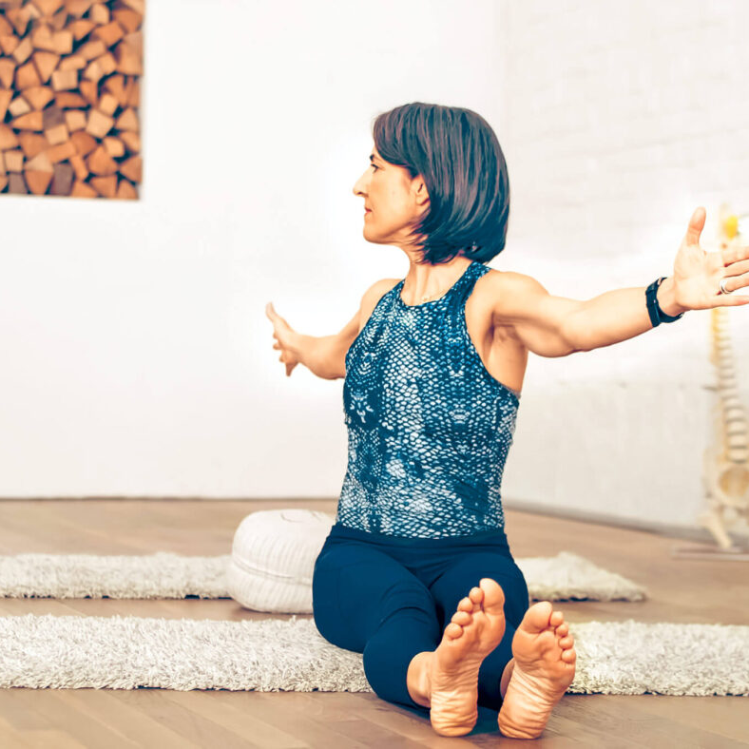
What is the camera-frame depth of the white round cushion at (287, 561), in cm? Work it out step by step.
Edges: (228, 594), (333, 517)
Real span parallel to the image plane ≈ 25.0 cm
Span in pixels = √((333 − 228)² + (594 − 517)²) = 130 px
Focal length ≈ 1300 px
Distance from the camera = focal length × real span ÷ span in pixels = 1300 × 25.0 ÷ 130 = 250.0 cm
